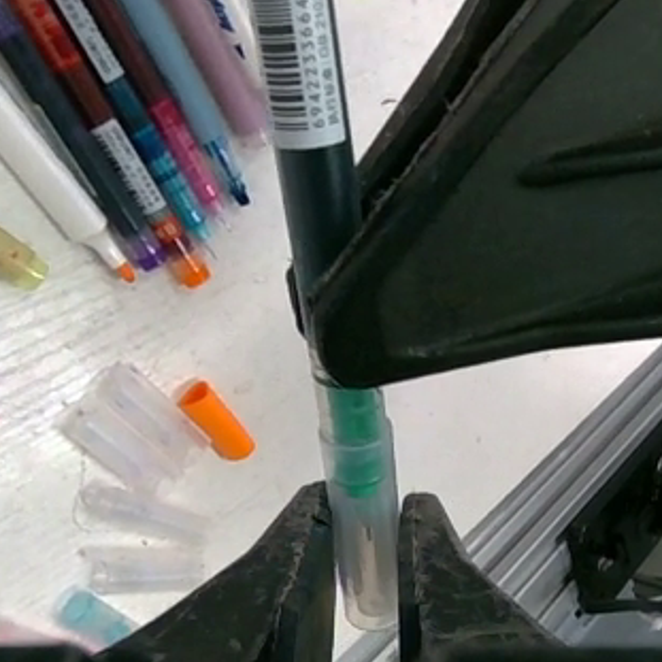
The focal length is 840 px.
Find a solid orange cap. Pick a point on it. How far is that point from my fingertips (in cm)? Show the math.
Where the fingertips would meet: pixel (373, 511), depth: about 14.9 cm
Solid orange cap: pixel (199, 403), depth: about 28.5 cm
Ahead = object depth - fingertip depth = 28.5 - 14.9 = 13.6 cm
Right of the fingertips: about -6.4 cm
Down from the fingertips: about -2.1 cm
Straight-line distance = sqrt(ahead^2 + right^2 + down^2) = sqrt(13.6^2 + (-6.4)^2 + (-2.1)^2) = 15.2 cm
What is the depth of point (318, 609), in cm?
11.2
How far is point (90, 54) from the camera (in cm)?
24.2
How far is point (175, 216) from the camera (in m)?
0.272
